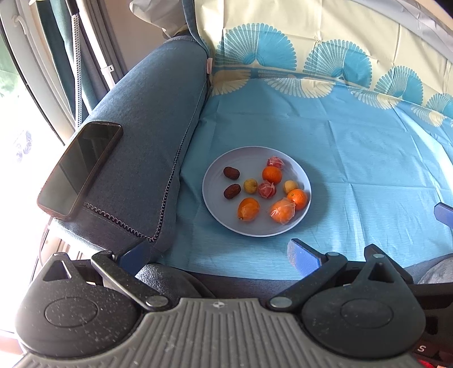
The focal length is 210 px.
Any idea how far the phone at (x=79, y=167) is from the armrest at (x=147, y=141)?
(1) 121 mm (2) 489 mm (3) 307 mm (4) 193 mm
1
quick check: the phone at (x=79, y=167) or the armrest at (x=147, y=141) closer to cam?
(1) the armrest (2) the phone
2
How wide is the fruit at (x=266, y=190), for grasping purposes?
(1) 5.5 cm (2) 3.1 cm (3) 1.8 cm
2
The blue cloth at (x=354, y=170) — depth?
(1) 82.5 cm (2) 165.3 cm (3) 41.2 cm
3
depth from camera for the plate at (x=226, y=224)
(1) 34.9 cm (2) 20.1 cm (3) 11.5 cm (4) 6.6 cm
1
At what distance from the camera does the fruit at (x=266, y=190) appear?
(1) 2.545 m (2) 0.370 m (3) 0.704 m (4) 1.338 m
2
